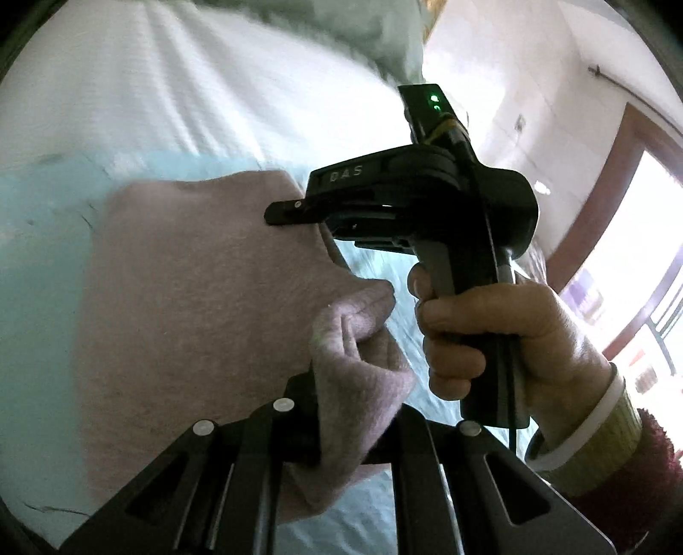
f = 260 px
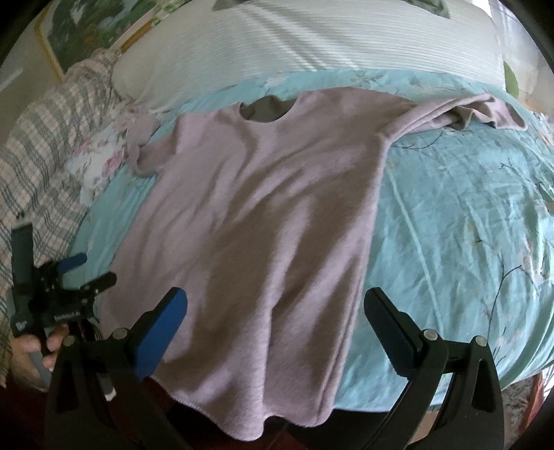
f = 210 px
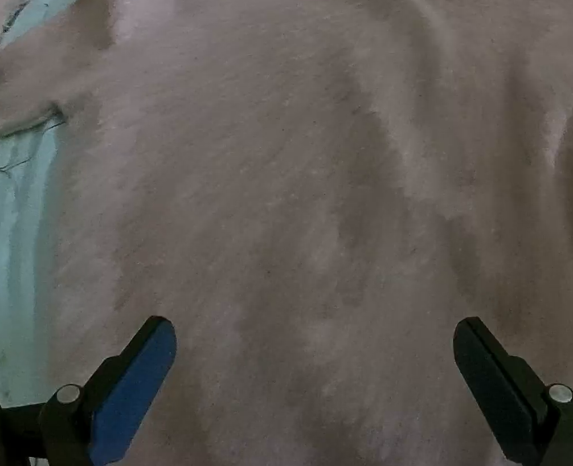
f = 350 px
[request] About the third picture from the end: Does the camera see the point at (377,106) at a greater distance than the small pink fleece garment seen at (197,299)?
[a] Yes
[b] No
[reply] a
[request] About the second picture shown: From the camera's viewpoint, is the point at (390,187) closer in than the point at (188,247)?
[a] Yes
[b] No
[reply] a
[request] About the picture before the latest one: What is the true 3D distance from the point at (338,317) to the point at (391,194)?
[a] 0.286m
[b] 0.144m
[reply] b
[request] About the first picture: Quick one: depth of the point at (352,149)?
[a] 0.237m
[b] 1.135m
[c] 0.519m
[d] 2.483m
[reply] c
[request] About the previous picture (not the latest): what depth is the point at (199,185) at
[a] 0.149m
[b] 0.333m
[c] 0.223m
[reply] b
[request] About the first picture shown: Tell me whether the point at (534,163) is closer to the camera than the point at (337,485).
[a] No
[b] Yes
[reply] a
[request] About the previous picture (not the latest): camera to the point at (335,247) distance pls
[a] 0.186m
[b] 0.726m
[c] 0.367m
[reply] a
